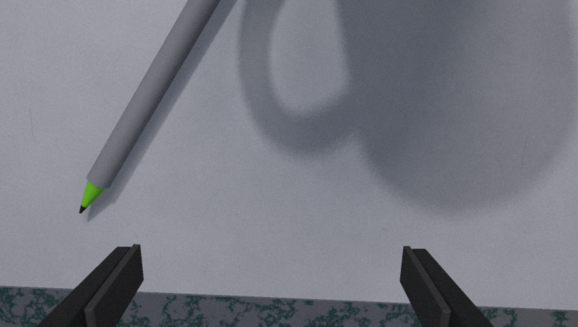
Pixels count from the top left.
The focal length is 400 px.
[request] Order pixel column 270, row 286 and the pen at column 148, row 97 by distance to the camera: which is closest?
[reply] the pen at column 148, row 97
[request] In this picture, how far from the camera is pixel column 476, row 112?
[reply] about 13.9 centimetres
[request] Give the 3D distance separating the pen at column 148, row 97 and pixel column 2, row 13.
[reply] about 5.5 centimetres
